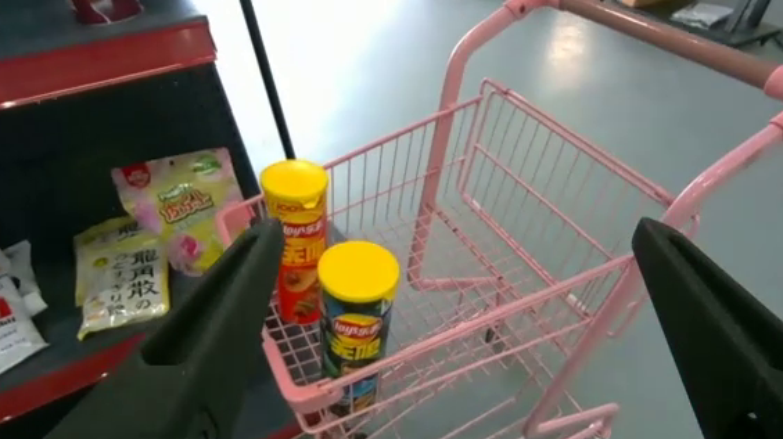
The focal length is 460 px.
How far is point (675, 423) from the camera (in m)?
1.136
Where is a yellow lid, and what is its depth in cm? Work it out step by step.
Pixel: (359, 270)
Edge pixels: (318, 272), (399, 272)
Span in the image = 399 - 318 = 81 px
Physical span: about 6.6 cm
Distance = focal length * physical span / span in the image = 460 * 6.6 / 81 = 37.5 cm
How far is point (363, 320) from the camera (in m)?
0.373
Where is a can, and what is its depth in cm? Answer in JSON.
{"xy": [294, 177], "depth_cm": 47.3}
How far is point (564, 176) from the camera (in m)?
1.818
